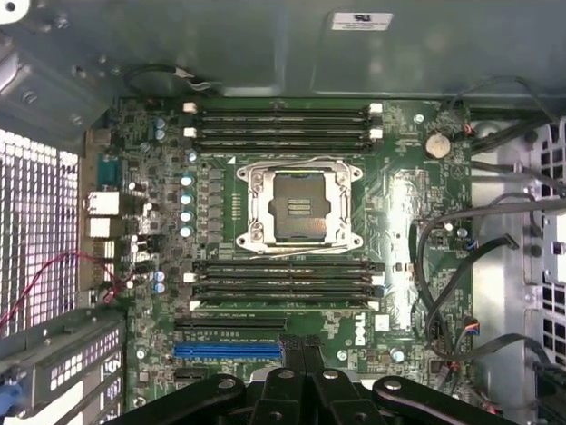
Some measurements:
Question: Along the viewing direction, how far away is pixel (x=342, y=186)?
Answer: 292 millimeters

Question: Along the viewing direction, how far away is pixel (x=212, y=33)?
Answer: 202 millimeters

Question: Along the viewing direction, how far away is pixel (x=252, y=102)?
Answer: 299 millimeters

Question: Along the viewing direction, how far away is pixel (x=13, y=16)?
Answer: 153 millimeters

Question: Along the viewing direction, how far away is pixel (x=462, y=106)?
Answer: 297 millimeters

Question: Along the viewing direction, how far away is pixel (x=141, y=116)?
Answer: 300 millimeters

